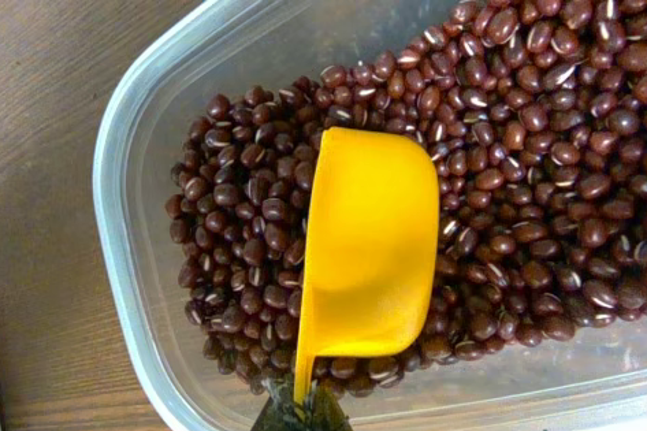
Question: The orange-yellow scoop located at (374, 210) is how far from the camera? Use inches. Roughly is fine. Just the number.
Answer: 4

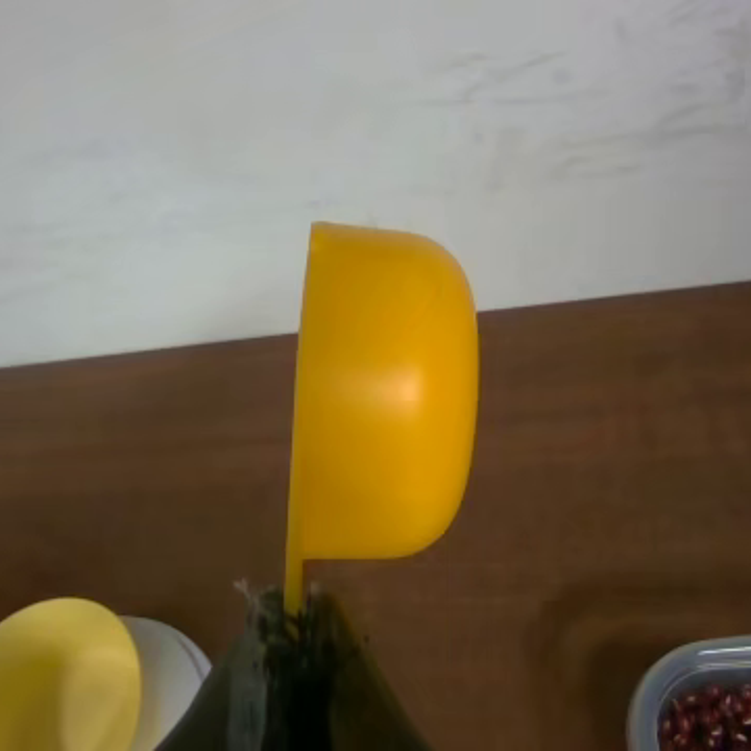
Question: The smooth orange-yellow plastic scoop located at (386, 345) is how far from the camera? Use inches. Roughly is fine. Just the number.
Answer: 4

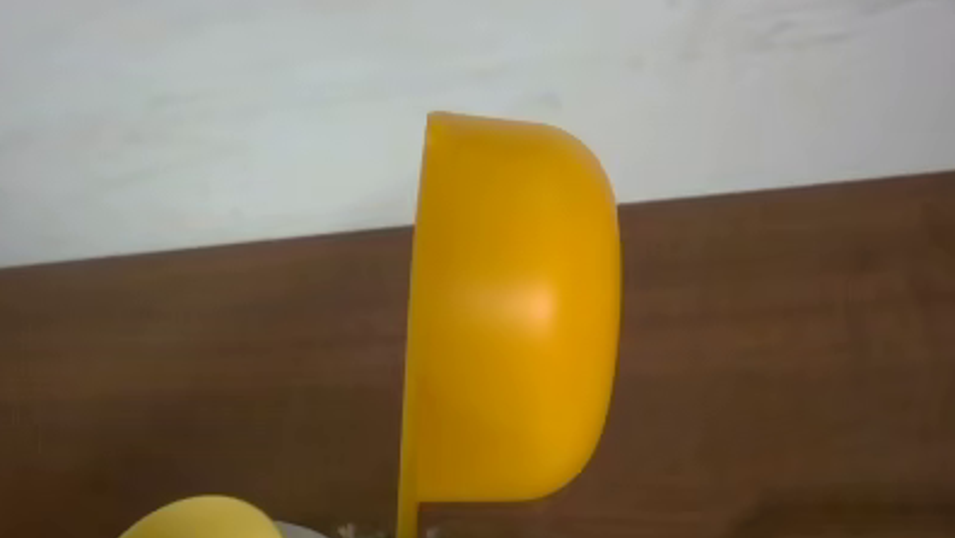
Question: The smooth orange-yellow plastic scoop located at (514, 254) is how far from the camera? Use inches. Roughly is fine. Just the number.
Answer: 4

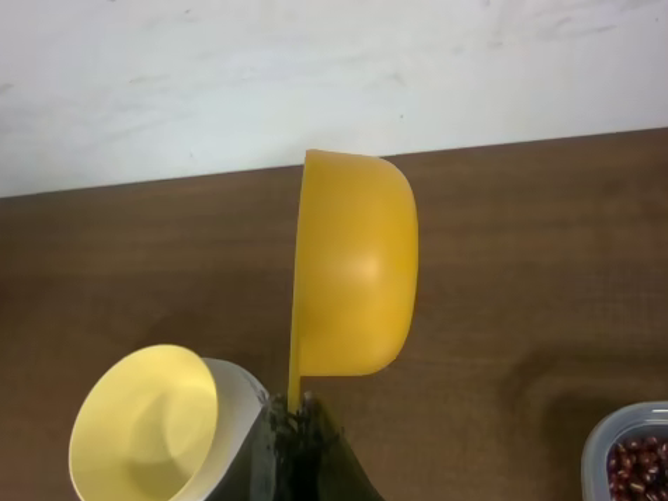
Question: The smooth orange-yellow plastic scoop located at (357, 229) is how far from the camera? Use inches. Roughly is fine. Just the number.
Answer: 4

